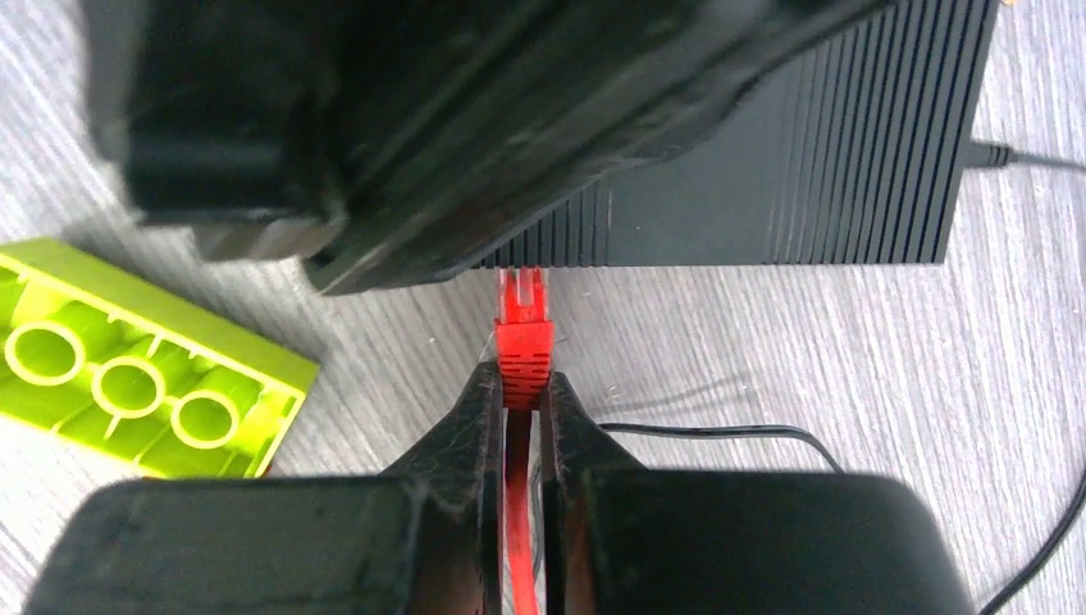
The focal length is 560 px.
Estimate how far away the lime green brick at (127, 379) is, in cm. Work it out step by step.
True size ≈ 3.6 cm
Opposite edges: (96, 450), (166, 292)
Size in the image = √((166 − 96)² + (450 − 292)²) = 173 px
Distance from the camera = focal length × true size ÷ size in the image = 560 × 3.6 ÷ 173 = 11.7 cm
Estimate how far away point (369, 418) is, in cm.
14.7
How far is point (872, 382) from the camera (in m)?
0.177
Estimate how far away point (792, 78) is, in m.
0.116
